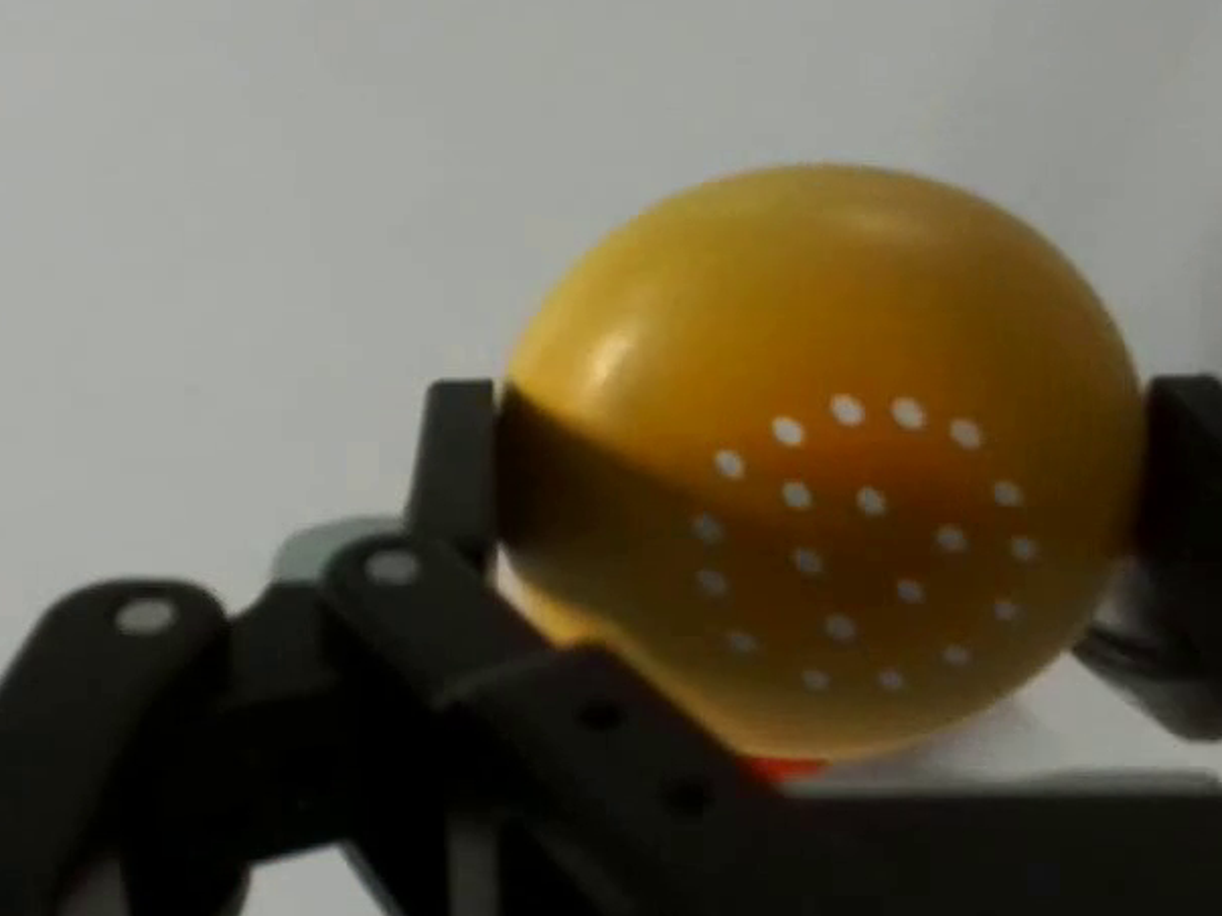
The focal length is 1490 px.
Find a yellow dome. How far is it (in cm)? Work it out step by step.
Location: (825, 422)
Opposite edges: (556, 288), (1090, 613)
Size in pixels = √((1090 - 556)² + (613 - 288)²) = 625 px
Real size ≈ 6.7 cm
Depth = focal length × real size / size in pixels = 1490 × 6.7 / 625 = 16.0 cm
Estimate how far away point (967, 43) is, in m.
0.253
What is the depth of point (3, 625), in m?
0.275
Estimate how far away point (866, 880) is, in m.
0.078
